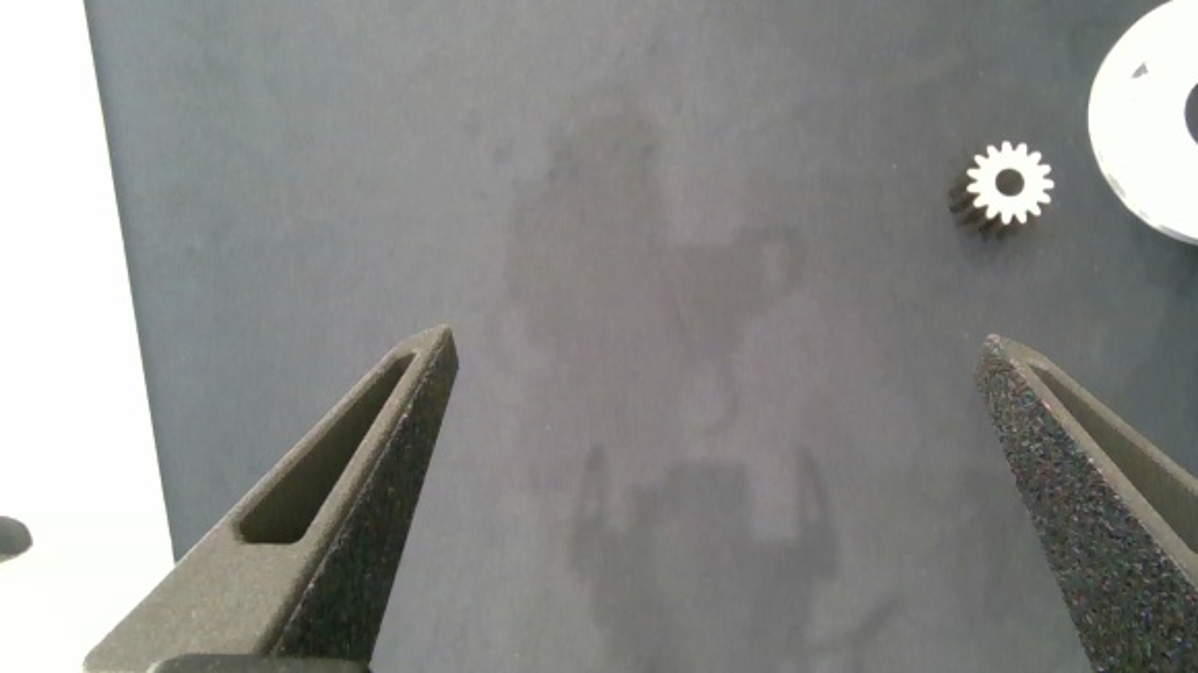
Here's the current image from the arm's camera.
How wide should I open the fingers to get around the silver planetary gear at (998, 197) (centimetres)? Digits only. 4.2
